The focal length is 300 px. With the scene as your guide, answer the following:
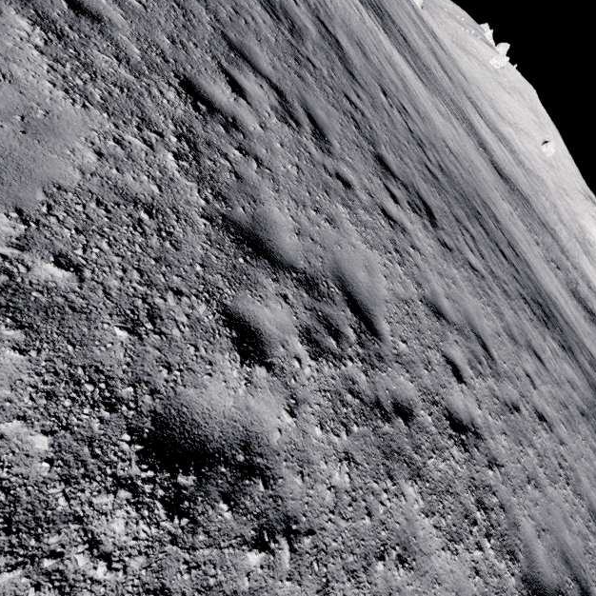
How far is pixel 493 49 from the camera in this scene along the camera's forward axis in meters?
79.5

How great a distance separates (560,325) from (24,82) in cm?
1840

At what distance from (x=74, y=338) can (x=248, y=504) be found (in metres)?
1.63

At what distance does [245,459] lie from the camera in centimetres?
230

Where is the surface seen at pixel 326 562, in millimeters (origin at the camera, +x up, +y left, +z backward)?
(-2050, -218, -2361)

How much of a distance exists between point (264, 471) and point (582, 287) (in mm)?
42601

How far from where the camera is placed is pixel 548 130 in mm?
72683

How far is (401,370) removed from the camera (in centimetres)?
420

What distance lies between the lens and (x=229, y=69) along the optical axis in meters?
4.78

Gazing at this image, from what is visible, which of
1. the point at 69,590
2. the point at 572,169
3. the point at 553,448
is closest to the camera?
the point at 69,590

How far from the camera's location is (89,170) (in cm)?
249

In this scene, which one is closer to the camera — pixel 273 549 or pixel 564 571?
pixel 273 549

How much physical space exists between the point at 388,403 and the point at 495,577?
235 centimetres

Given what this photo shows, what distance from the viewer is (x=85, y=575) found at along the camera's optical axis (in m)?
1.53

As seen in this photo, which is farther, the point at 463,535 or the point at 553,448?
the point at 553,448

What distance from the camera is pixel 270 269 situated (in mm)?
3400

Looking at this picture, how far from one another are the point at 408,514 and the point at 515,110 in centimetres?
9077

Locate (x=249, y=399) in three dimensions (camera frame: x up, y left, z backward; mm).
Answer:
(-845, 400, -2541)

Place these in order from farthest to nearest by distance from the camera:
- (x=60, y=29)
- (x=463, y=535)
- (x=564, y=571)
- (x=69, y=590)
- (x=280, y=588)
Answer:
(x=564, y=571)
(x=463, y=535)
(x=60, y=29)
(x=280, y=588)
(x=69, y=590)

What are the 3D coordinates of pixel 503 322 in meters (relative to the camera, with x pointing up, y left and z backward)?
(-0.67, -5.67, -8.36)

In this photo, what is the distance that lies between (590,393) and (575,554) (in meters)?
9.14

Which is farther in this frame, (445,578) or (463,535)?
(463,535)

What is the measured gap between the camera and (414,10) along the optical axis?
53098 millimetres
